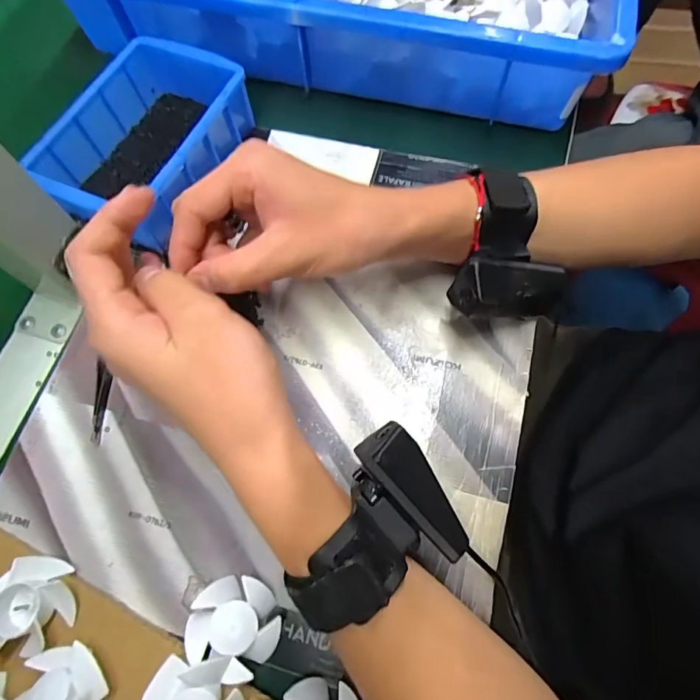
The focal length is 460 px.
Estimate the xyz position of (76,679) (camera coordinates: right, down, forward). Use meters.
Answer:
(-0.129, 0.155, 0.218)

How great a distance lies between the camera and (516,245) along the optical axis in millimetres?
285

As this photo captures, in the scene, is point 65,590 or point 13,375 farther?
point 13,375

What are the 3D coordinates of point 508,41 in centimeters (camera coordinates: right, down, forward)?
(10.0, -19.6, 29.3)

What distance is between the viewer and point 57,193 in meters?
0.291

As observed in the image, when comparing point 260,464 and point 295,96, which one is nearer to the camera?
point 260,464

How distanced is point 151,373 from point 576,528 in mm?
300

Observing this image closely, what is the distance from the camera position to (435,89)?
351 millimetres

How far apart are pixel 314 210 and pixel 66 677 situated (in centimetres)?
25.4

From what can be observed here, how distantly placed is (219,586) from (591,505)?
0.253 m

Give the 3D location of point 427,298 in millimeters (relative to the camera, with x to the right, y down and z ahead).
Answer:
(53, -35, 316)

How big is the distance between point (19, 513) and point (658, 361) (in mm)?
471

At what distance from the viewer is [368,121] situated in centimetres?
38.5

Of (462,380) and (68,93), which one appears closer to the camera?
(462,380)

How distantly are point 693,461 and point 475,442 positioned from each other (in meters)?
0.149

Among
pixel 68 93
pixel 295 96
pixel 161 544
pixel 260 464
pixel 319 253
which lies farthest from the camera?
pixel 68 93

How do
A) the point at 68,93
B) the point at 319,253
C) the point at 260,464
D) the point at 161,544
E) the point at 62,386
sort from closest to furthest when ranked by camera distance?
1. the point at 260,464
2. the point at 319,253
3. the point at 161,544
4. the point at 62,386
5. the point at 68,93

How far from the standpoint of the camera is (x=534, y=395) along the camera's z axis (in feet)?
1.599

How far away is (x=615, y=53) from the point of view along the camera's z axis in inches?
11.26

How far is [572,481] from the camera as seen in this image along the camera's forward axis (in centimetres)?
35.8

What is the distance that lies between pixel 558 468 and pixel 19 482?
388 mm

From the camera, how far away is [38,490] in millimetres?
279

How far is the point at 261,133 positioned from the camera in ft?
1.229
